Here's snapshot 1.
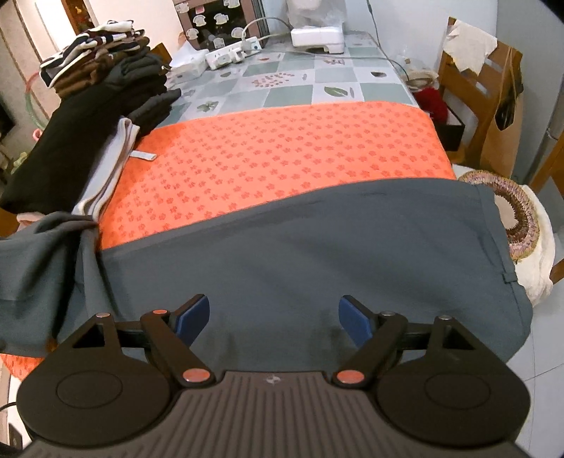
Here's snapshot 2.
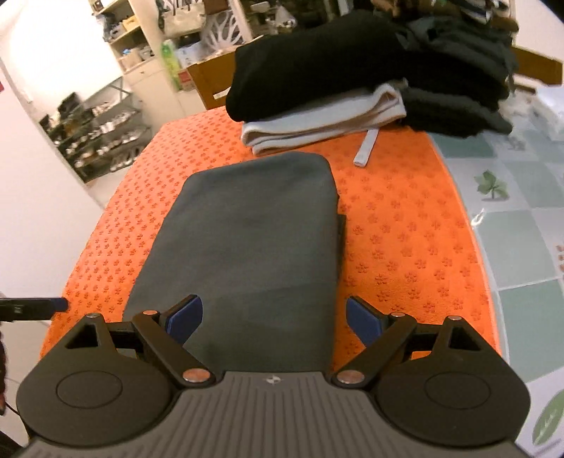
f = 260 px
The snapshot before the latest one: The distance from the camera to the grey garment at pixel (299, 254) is 0.251 m.
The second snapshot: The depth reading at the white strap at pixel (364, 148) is 0.336 m.
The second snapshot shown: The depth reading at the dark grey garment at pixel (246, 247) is 0.215 m.
